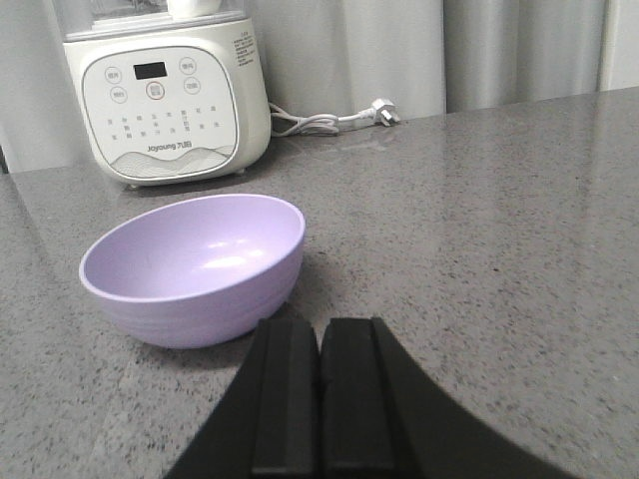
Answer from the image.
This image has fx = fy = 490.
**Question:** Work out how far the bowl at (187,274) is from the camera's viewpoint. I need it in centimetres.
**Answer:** 34.5cm

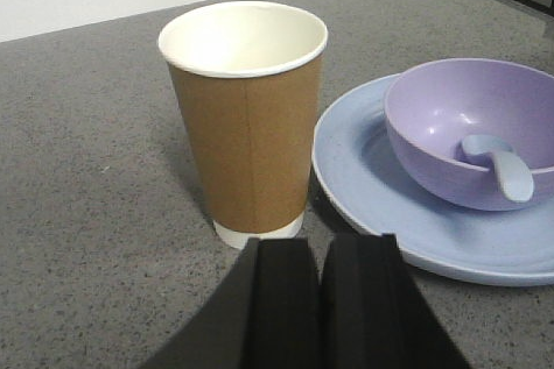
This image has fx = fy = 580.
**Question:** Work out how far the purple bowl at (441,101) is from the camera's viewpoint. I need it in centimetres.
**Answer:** 43.0cm

